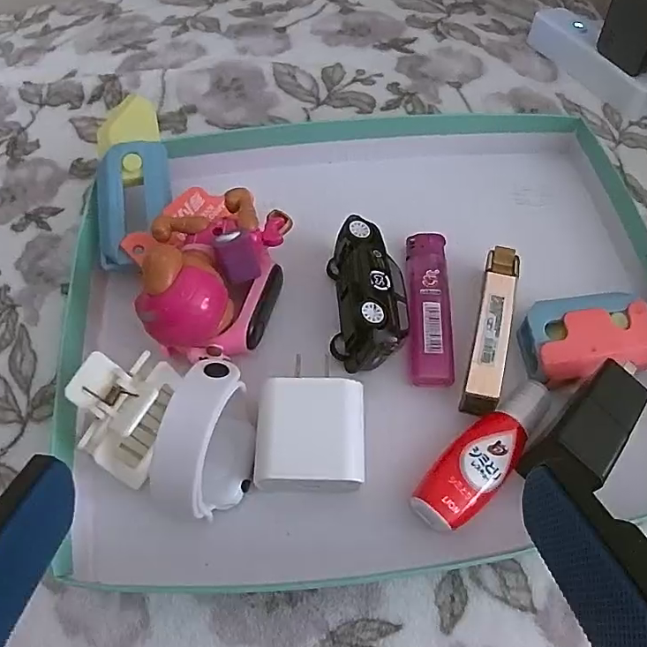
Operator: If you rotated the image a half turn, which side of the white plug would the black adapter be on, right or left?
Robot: Left
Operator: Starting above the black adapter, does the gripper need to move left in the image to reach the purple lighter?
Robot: Yes
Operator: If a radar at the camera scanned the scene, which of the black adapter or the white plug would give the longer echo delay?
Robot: The black adapter
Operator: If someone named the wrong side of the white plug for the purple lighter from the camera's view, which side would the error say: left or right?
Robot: Left
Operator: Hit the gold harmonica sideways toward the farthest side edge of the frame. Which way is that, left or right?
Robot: Left
